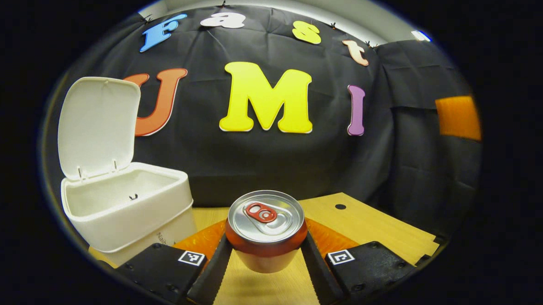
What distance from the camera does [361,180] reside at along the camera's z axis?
2.376 ft

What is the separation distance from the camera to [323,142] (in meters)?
0.595

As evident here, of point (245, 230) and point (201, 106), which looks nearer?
point (245, 230)

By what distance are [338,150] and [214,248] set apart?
26.37 inches

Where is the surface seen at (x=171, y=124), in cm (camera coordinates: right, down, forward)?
(-32.7, -10.8, 39.7)

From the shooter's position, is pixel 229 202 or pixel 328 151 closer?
pixel 229 202

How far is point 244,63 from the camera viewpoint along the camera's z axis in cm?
44.6

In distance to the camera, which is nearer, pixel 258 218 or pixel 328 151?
pixel 258 218

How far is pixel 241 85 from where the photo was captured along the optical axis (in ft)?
1.497

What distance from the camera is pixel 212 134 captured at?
17.78 inches

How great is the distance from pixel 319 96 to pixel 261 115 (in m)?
0.291

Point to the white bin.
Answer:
(128, 209)

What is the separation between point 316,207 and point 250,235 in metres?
0.543

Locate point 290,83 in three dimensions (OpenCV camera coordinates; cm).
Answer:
(7.4, -31.0, 51.8)

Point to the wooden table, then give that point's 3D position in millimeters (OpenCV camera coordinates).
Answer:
[376, 228], at (392, 315, 372)

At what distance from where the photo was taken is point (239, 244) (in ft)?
0.289

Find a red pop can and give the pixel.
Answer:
(266,223)

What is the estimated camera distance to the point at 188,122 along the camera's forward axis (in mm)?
417

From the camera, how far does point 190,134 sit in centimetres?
42.6

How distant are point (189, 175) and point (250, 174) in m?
0.219
